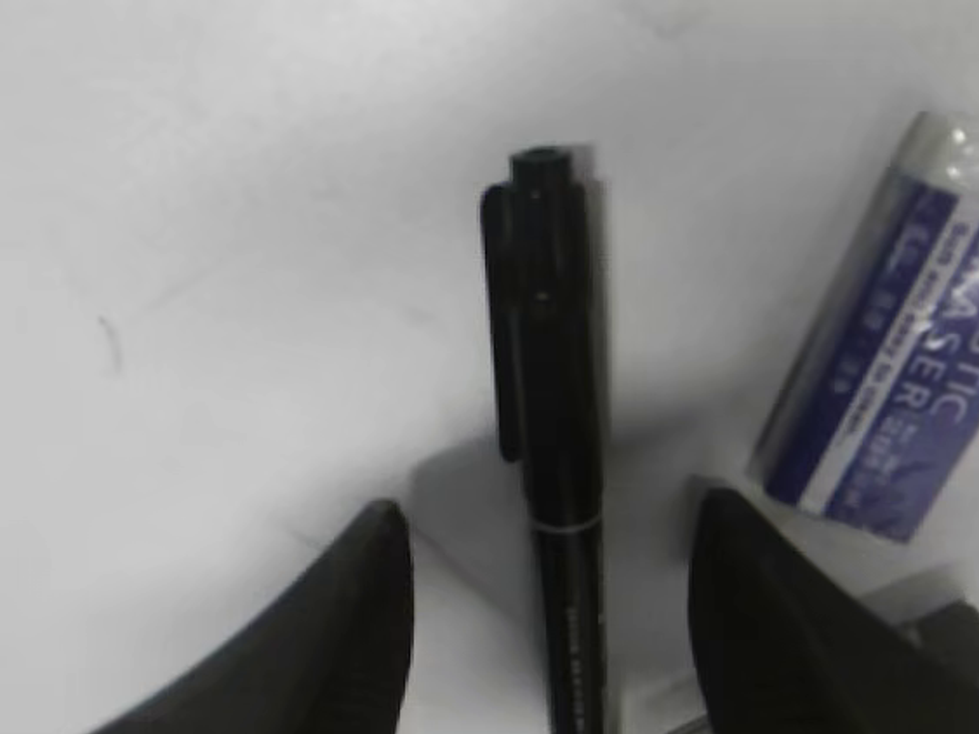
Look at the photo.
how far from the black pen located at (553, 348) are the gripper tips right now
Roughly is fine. 0.04 metres
